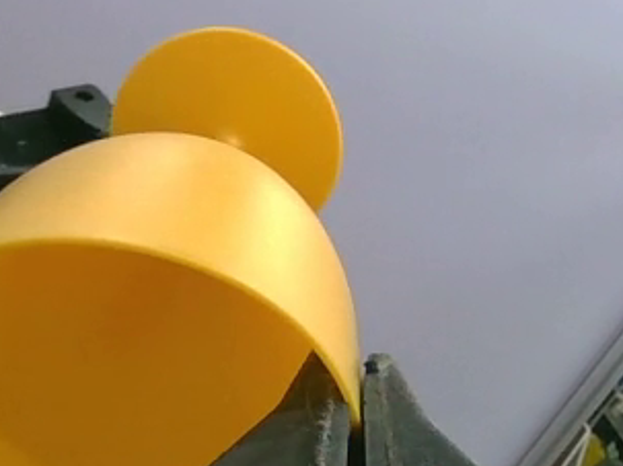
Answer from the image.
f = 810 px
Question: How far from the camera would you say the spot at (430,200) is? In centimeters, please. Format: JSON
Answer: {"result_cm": 91.3}

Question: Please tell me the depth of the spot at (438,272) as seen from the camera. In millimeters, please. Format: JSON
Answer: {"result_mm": 932}

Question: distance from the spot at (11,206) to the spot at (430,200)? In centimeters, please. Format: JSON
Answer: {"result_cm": 81.1}

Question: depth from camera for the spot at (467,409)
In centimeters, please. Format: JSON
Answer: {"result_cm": 96.7}

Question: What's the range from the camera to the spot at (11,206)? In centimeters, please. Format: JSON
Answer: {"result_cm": 12.4}

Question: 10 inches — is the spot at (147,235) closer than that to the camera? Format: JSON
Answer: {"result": true}

